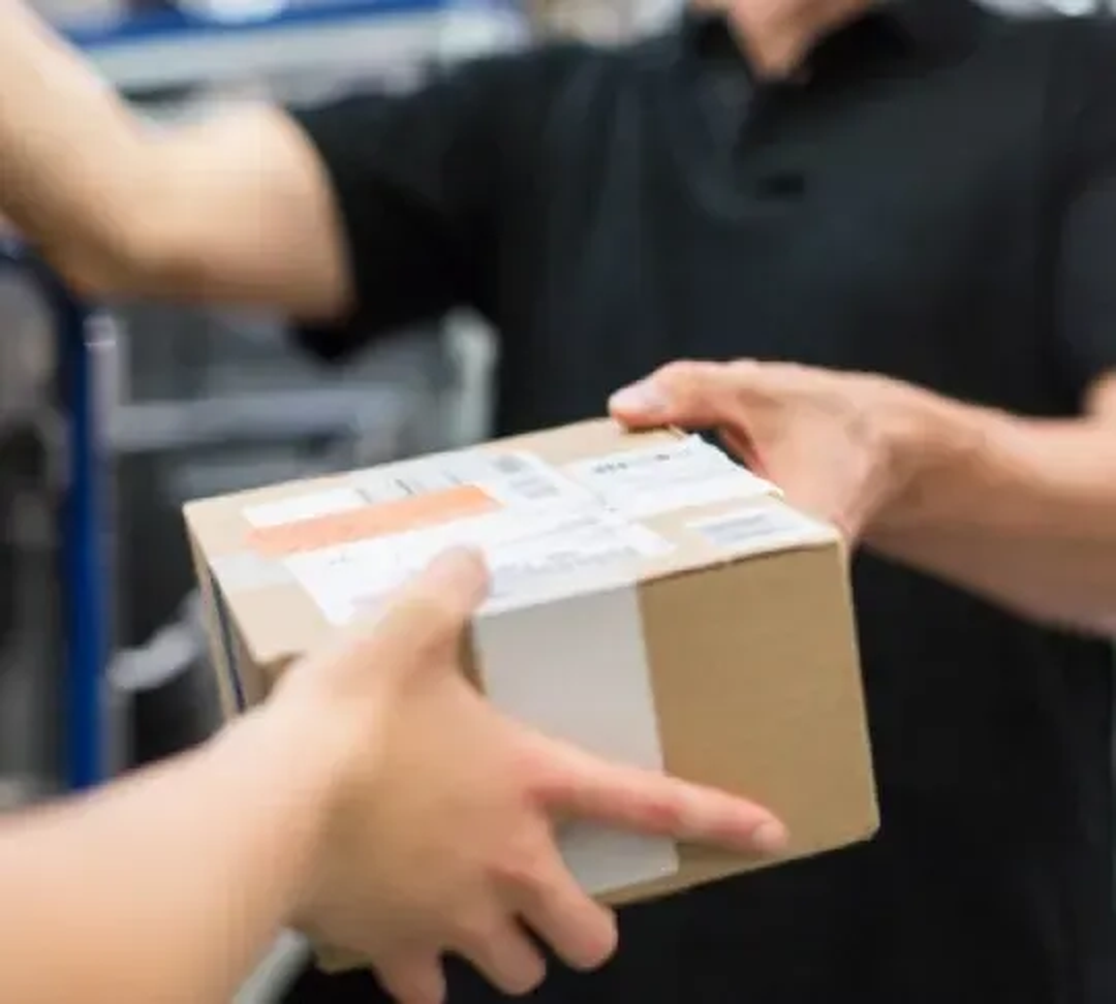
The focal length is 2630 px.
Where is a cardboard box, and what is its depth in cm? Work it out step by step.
Position in the image: (583, 620)
Endpoints: (193, 503), (862, 707)
Apparent span = √((862 − 193)² + (707 − 503)²) = 699 px
Physical span ≈ 25.0 cm
Distance from the camera = focal length × physical span / apparent span = 2630 × 25.0 / 699 = 94.1 cm
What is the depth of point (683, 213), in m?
1.351
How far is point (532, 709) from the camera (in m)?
0.913
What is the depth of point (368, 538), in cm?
96.8
